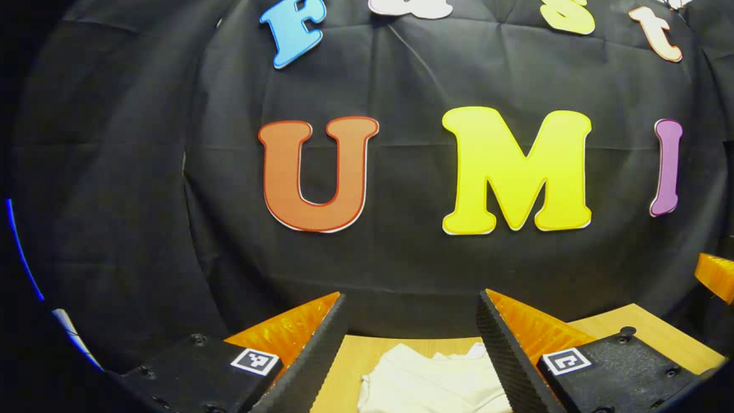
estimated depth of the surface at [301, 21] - 55 cm.
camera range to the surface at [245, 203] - 64 cm.
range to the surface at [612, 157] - 42 cm.
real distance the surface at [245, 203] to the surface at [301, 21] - 56 cm.
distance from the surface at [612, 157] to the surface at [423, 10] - 62 cm.
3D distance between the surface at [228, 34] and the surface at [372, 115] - 61 cm.
